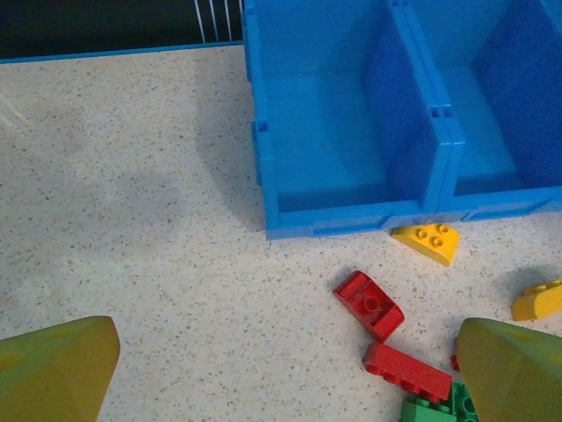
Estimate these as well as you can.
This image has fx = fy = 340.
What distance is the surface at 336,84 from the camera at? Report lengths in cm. 43.0
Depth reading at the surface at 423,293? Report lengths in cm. 33.2
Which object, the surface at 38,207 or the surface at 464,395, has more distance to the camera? surface at 38,207
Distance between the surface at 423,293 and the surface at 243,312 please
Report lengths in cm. 17.5
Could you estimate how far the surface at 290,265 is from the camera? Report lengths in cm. 34.0
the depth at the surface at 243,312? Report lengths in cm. 32.1
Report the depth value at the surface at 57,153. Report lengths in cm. 38.6
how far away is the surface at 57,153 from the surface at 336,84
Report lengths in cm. 34.1
